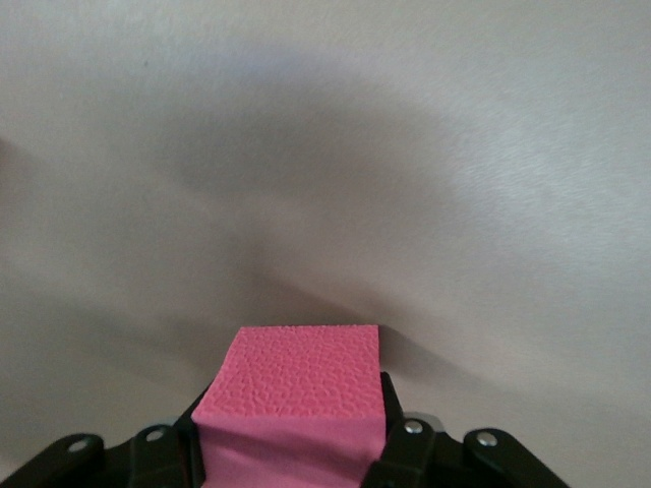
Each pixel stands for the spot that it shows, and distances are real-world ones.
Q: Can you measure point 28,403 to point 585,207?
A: 29.8 cm
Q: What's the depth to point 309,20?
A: 14.9 cm
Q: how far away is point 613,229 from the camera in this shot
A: 15.0 cm
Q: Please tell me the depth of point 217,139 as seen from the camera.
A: 16.7 cm
